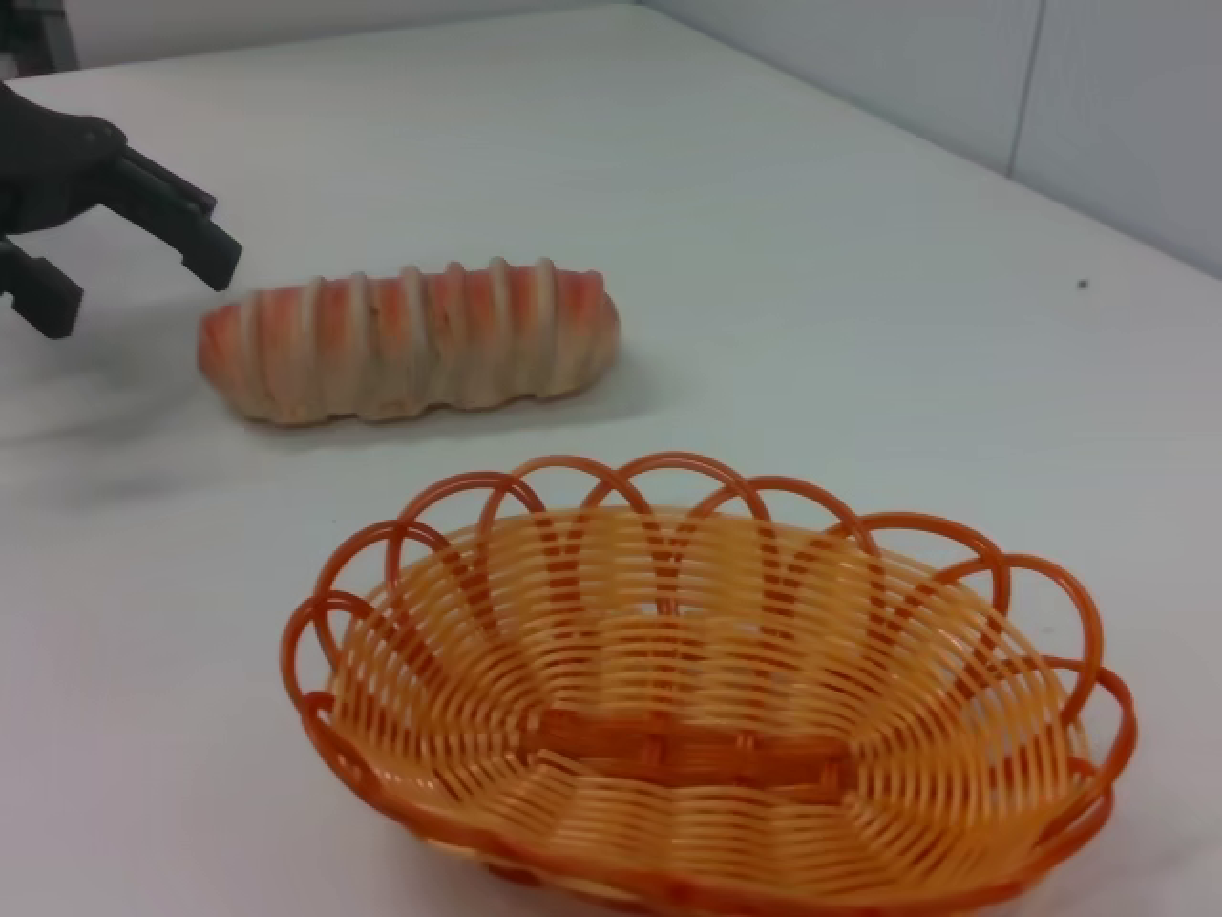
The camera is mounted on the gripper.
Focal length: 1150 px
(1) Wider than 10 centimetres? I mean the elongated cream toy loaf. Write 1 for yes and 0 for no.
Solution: 0
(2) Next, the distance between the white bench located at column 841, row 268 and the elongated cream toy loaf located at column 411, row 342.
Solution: 21.1 centimetres
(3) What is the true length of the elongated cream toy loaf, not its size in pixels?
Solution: 14.4 centimetres
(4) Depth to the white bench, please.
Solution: 51.0 centimetres
